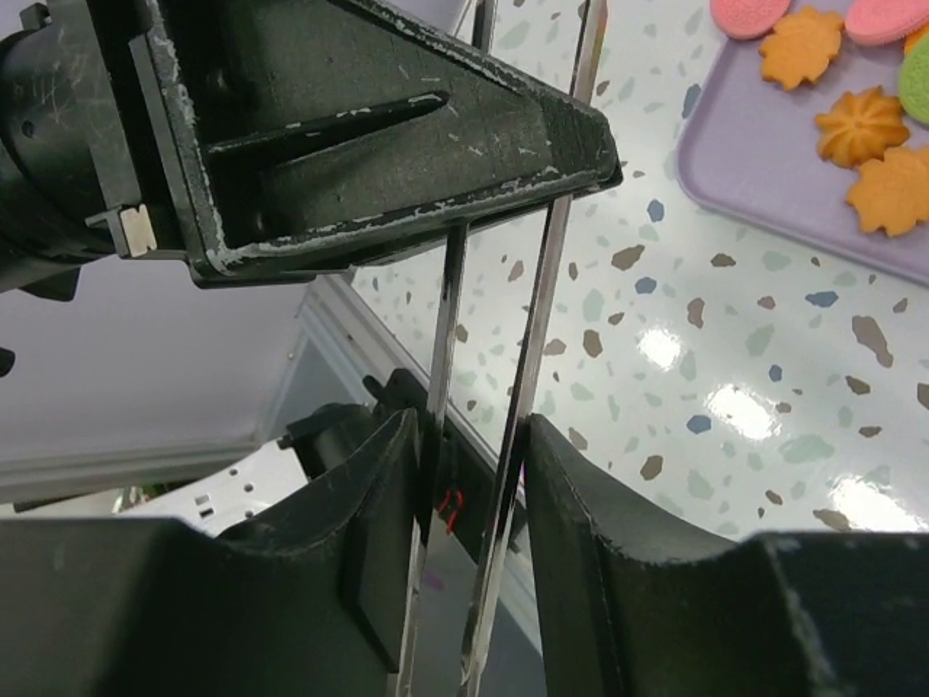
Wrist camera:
**Question:** How far apart sideways are the gripper tips and the lilac tray located at (x=749, y=166), and in what direction?
a. right by 168 mm b. left by 168 mm
**Answer:** a

**Question:** how much distance between gripper fingers and the small orange cookie located at (x=804, y=42)
a. 312 mm b. 157 mm c. 79 mm d. 619 mm
**Answer:** a

**Question:** Determine if the end effector, advanced 500 mm along its pointing direction, would still be short of the lilac tray located at (x=749, y=166).
a. Yes b. No
**Answer:** b

